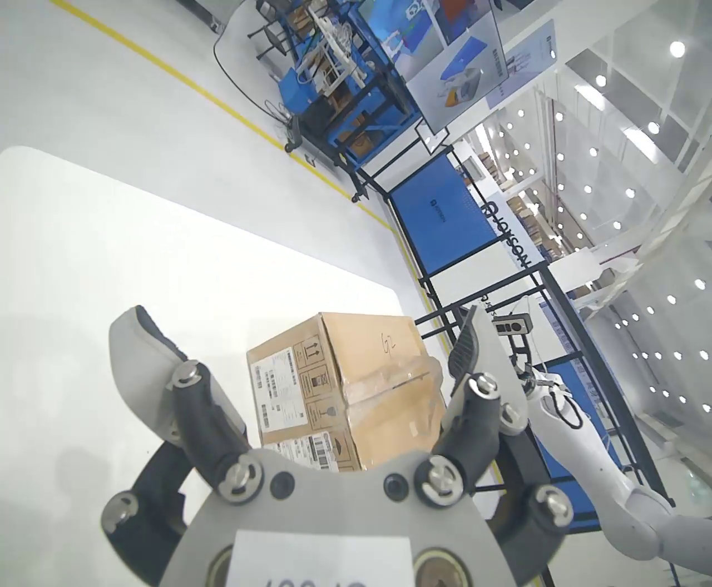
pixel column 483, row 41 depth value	2.0 metres
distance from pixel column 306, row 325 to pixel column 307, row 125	2.7 metres
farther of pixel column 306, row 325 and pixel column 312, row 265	pixel column 312, row 265
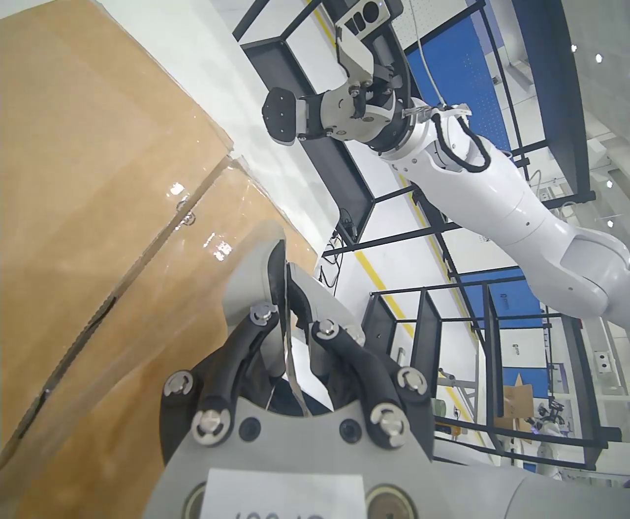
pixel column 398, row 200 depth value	2.5 metres
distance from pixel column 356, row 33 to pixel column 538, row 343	5.2 metres
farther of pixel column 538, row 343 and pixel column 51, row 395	pixel column 538, row 343
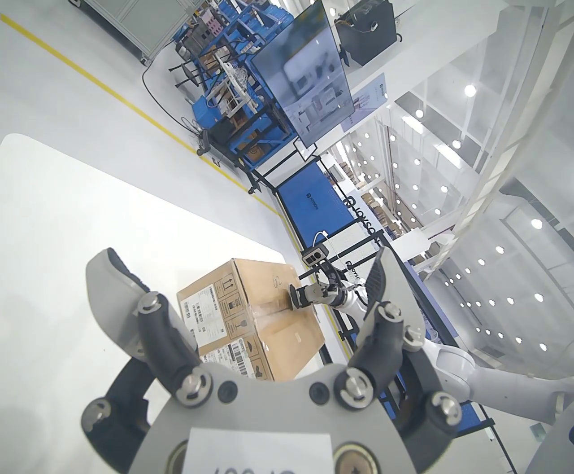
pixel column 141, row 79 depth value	2.3 metres
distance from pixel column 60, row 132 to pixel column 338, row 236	3.4 metres
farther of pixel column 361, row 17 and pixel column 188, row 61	pixel column 188, row 61
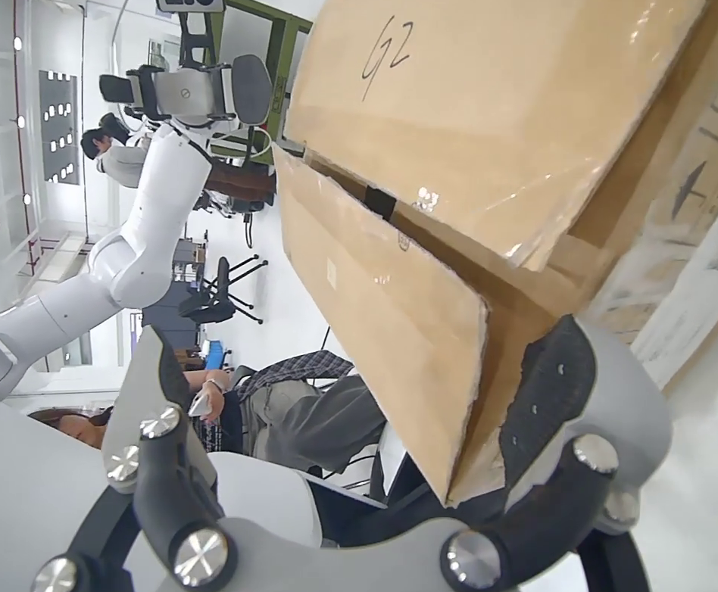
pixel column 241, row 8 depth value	1.5 metres
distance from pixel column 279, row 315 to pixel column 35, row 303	2.3 metres
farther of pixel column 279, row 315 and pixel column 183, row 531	pixel column 279, row 315
